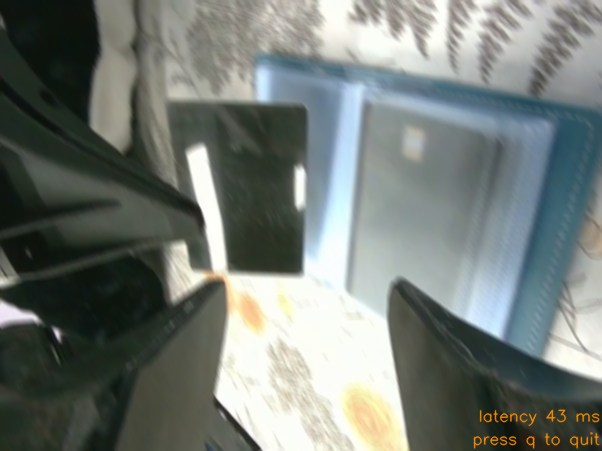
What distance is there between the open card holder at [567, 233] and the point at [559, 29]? ~0.059 m.
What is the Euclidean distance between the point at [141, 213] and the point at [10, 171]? ~0.052 m.
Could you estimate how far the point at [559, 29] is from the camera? ~0.134 m.
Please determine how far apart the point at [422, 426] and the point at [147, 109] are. ~0.324 m.
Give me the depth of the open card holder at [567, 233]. ~0.143 m.
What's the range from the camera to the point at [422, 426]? ~0.103 m.
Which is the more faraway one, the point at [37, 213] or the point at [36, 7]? The point at [36, 7].
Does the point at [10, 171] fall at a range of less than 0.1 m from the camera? No.
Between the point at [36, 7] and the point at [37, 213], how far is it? ~0.130 m.
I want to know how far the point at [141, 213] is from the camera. ~0.202 m.
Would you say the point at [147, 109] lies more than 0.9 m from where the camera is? No.
